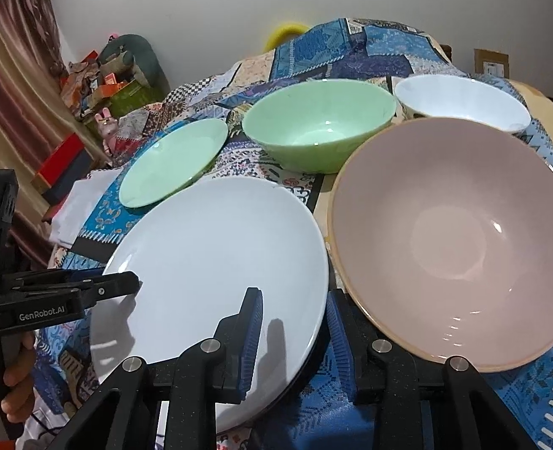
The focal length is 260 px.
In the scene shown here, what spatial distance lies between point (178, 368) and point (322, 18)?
1.62m

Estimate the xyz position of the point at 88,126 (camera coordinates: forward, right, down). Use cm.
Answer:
(131.9, -126.0, -66.6)

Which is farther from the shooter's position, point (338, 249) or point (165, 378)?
point (338, 249)

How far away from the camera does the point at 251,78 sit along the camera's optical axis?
0.70 m

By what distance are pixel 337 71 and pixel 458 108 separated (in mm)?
328

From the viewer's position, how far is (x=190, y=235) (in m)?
0.18

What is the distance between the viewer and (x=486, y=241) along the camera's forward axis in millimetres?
131

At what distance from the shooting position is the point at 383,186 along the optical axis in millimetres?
152

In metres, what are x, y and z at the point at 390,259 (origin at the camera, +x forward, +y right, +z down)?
(0.149, 0.070, 0.021)

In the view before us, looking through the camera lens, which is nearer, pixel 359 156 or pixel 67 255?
pixel 359 156

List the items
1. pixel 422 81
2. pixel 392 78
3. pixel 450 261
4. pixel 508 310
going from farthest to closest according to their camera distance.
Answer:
pixel 392 78 > pixel 422 81 > pixel 450 261 > pixel 508 310

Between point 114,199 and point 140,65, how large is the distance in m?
1.50

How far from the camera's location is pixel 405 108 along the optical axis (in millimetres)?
193

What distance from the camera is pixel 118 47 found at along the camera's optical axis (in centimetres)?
120.7

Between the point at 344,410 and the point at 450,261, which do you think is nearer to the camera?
the point at 344,410

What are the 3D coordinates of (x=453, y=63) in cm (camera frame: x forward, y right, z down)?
(109.9, 106.3, -101.3)

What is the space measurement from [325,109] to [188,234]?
0.658 ft

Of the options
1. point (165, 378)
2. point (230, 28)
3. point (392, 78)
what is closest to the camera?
point (165, 378)

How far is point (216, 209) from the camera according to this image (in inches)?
6.92

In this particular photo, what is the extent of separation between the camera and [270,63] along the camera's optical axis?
709 mm

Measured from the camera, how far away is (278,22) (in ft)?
3.84

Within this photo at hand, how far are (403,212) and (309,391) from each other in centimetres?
12.6

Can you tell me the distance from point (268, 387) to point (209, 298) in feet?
0.23
